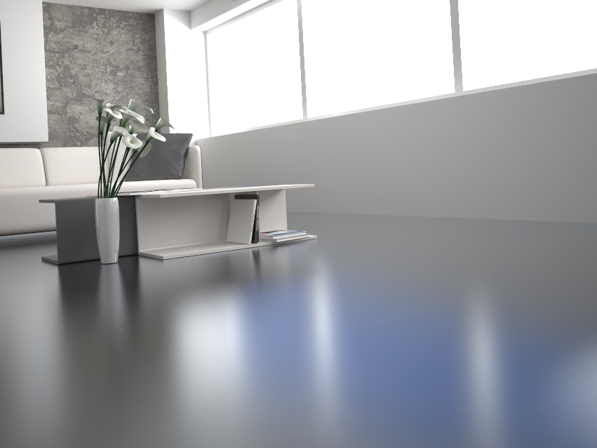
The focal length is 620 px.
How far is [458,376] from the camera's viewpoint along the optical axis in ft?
3.84

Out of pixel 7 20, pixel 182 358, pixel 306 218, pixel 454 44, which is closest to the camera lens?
pixel 182 358

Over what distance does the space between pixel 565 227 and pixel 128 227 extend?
2.41 m

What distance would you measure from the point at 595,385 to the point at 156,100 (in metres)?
7.23

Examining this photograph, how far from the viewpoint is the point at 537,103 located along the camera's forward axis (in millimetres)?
3879

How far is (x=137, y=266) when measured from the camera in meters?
2.81

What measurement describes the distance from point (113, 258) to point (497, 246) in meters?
1.79

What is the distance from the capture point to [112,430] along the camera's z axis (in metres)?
0.99

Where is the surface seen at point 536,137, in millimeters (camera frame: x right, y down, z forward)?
(1506, -546, 3915)

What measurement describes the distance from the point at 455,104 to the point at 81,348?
3537mm

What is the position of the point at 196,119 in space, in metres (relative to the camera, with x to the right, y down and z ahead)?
(-1.30, -1.33, 7.72)

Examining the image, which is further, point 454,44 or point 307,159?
point 307,159

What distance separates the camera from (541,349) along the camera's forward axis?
4.28ft

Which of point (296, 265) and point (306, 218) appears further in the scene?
point (306, 218)

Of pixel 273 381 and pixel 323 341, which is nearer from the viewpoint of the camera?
pixel 273 381

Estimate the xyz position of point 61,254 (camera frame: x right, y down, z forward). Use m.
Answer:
(-1.16, 0.15, 3.01)

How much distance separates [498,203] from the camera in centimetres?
420

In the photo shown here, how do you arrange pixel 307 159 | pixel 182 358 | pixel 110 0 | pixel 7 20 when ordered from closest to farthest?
pixel 182 358 < pixel 307 159 < pixel 7 20 < pixel 110 0

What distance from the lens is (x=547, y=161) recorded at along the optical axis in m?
3.87

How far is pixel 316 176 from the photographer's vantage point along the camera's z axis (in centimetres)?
580

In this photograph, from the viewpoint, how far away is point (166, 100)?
7.53 m

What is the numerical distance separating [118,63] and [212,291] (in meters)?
6.01

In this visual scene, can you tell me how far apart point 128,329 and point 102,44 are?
642 centimetres
